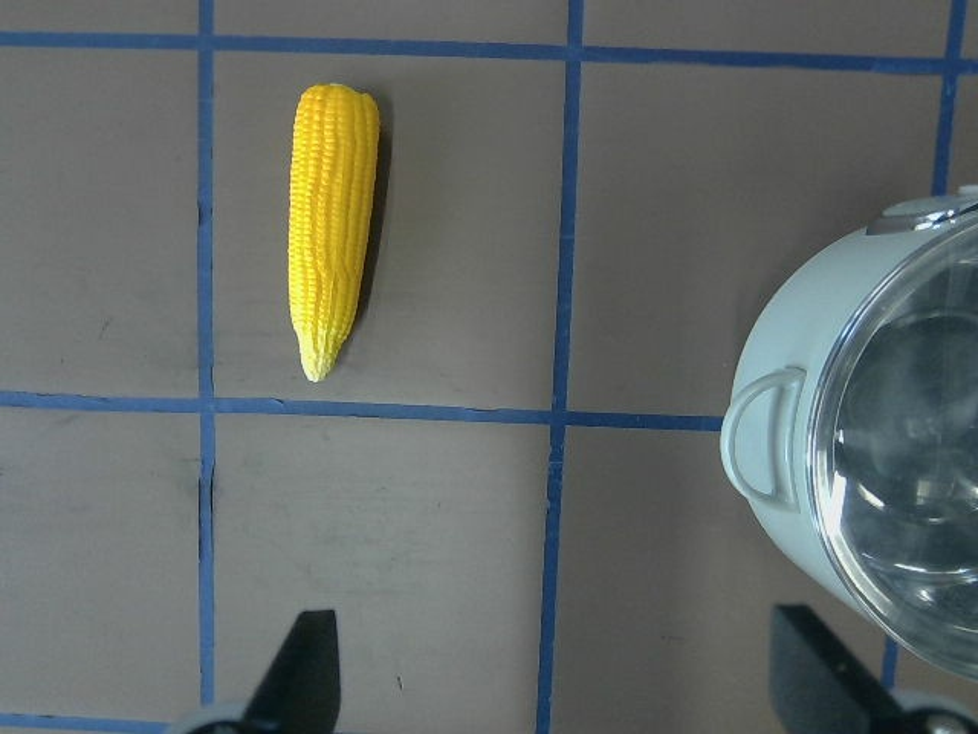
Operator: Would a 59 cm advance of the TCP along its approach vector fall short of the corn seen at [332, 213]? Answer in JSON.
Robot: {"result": false}
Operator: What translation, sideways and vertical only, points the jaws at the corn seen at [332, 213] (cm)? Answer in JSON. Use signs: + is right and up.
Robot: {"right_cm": -11.0, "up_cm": 12.3}
